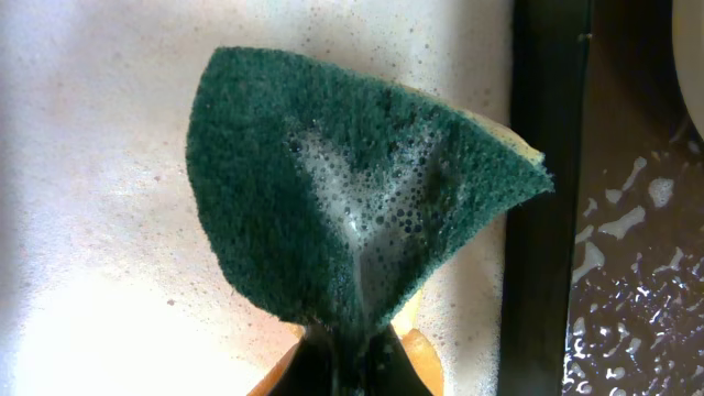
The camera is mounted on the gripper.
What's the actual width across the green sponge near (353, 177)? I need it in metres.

0.067 metres

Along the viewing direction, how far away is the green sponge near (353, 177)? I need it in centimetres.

8.3 centimetres

